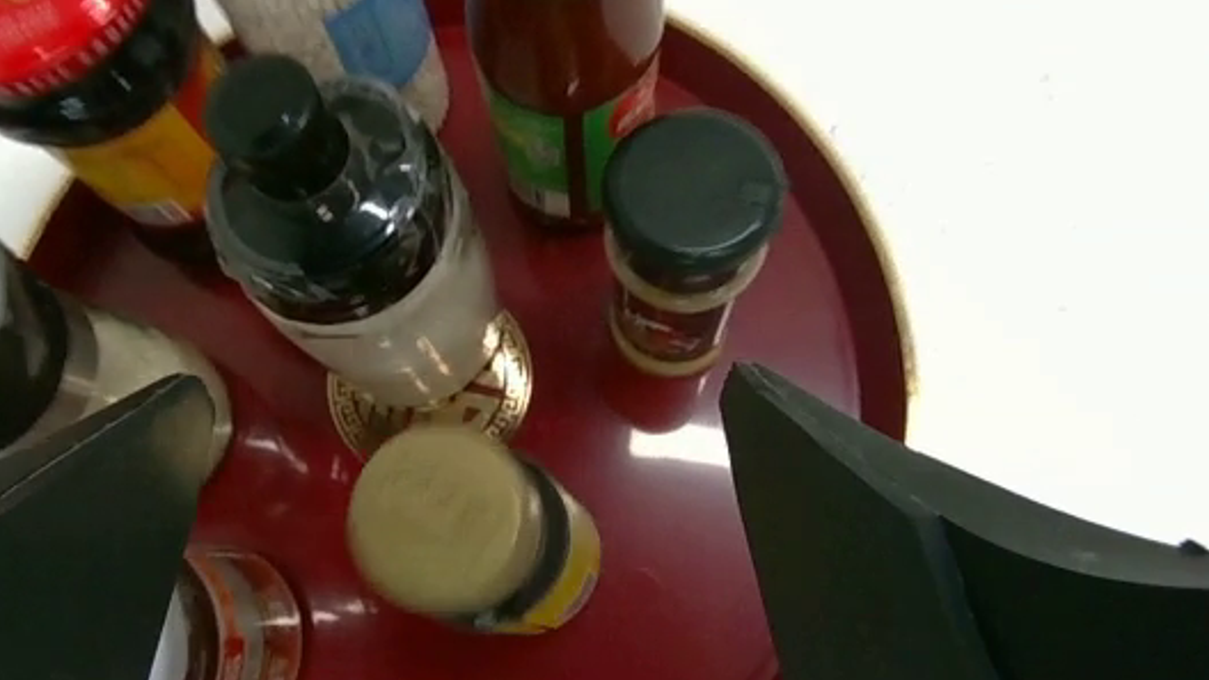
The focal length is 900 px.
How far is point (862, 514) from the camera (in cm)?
9.1
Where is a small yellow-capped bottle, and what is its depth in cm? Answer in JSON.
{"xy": [468, 530], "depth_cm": 15.7}
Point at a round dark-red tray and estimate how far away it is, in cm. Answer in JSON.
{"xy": [685, 614], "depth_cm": 26.8}
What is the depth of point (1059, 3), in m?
0.327
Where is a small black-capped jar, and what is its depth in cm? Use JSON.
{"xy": [692, 209], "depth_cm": 19.6}
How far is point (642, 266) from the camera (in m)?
0.207
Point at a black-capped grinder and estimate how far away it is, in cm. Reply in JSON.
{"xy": [319, 177], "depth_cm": 19.1}
